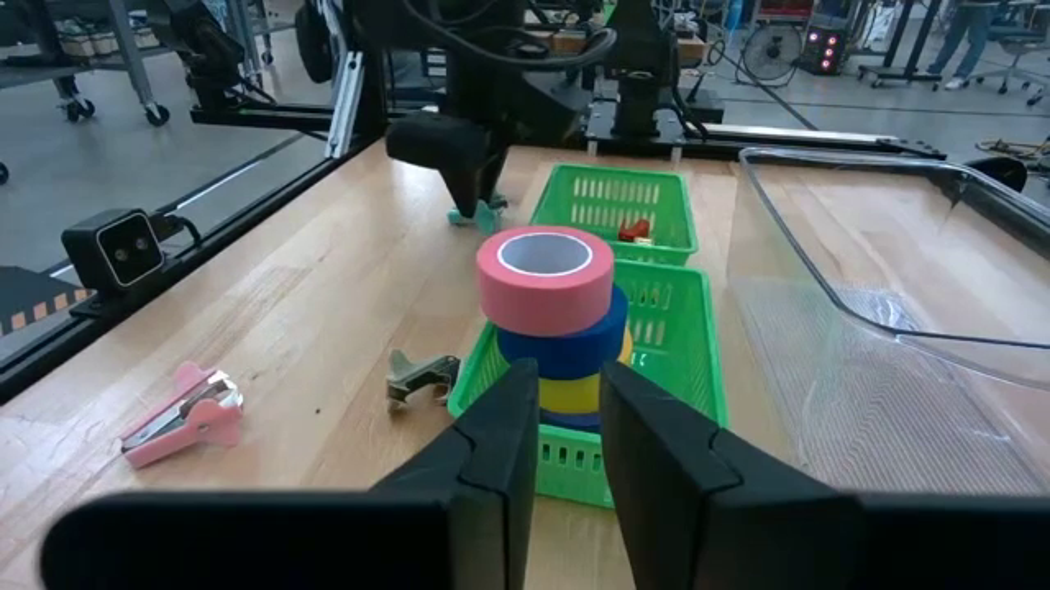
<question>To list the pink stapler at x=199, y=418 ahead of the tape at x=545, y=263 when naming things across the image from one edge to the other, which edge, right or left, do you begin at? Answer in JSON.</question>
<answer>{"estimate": "left"}</answer>
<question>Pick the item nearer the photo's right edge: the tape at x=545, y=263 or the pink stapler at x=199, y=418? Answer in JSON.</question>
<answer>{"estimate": "the tape"}</answer>
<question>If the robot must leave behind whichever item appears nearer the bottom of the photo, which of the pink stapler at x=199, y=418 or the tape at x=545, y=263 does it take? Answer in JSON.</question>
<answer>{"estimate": "the tape"}</answer>
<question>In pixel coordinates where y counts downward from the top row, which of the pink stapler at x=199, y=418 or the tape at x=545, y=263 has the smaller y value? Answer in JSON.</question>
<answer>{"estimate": "the tape"}</answer>
